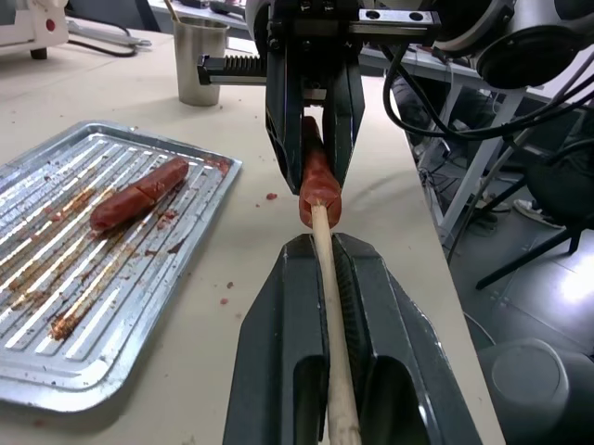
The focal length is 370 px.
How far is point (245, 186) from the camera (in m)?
0.296
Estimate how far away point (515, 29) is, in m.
0.240
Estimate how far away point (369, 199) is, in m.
0.309
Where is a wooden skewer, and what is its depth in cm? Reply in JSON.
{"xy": [343, 419], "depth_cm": 6.2}
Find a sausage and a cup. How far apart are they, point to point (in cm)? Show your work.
Sausage: at (141, 195), depth ≈ 24.0 cm
Cup: at (199, 36), depth ≈ 40.7 cm
Difference in the image plane ≈ 19.2 cm
Depth difference = 40.7 - 24.0 = 16.7 cm
Total distance = √(difference in the image plane² + depth difference²) = √(19.2² + 16.7²) = 25.4 cm
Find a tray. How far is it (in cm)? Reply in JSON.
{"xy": [85, 294], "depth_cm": 18.2}
